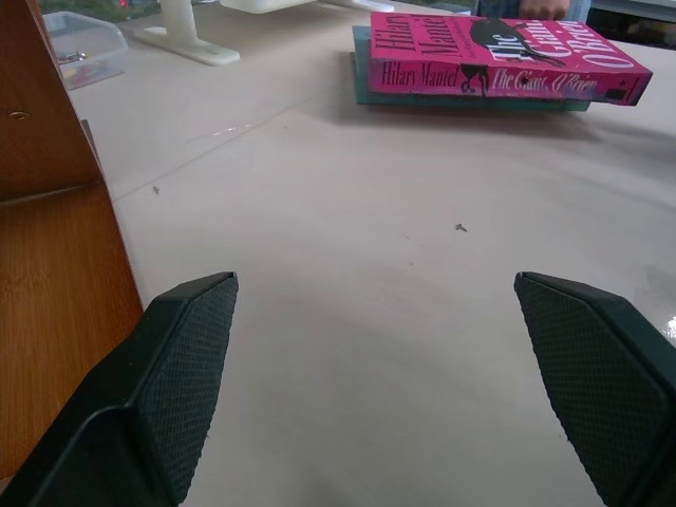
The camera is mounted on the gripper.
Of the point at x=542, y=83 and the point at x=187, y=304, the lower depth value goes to the point at x=187, y=304.
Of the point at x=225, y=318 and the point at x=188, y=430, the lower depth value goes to the point at x=188, y=430.
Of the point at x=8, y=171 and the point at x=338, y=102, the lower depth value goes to the point at x=8, y=171.
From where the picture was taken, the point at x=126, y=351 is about 0.064 metres away.
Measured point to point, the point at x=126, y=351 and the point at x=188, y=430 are 0.018 metres apart.
